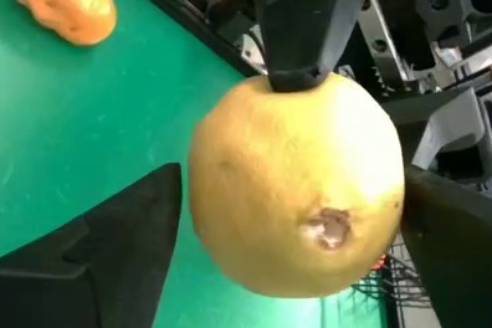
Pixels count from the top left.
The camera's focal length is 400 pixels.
Question: Is the fruit near (x=298, y=169) small enough across to fit a 0.03 m opening?
(a) No
(b) Yes
Answer: (a) No

